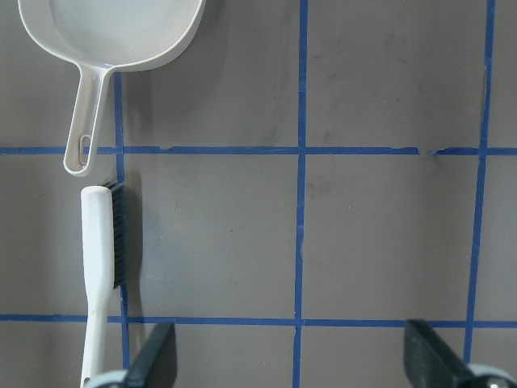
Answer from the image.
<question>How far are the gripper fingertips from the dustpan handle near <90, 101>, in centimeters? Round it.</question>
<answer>40</answer>
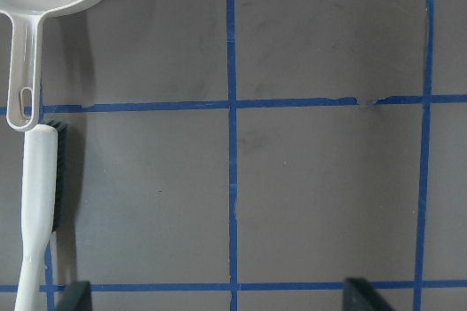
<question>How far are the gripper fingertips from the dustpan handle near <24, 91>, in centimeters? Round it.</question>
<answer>40</answer>
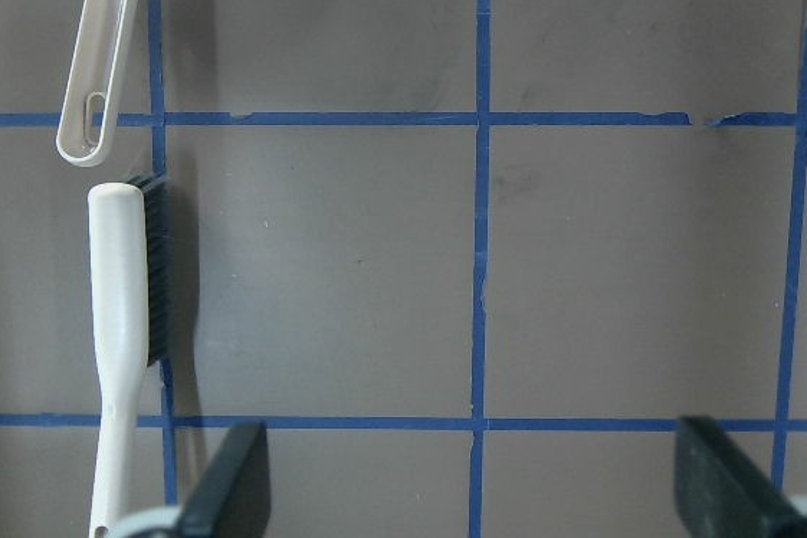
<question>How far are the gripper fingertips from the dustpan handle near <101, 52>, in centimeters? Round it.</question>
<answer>40</answer>
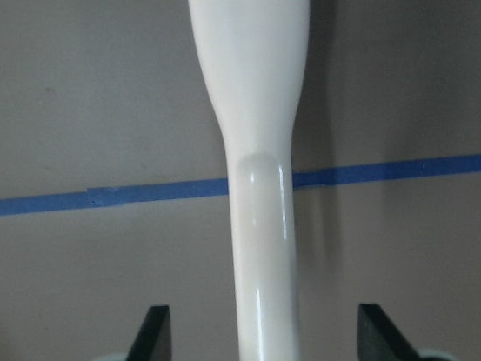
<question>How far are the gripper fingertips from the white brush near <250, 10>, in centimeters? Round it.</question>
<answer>12</answer>
